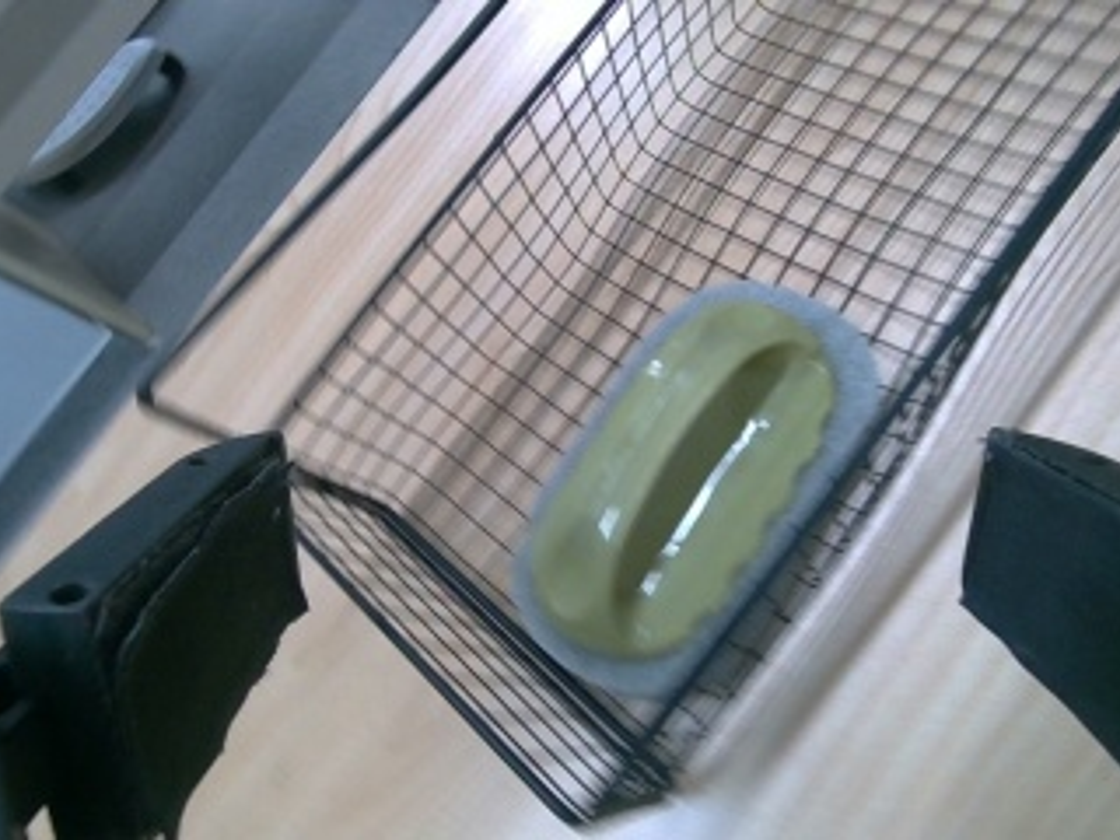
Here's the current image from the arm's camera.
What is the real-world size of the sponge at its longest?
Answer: 13.5 cm.
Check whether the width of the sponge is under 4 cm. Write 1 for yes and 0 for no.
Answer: 0
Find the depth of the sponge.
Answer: 21.2 cm.
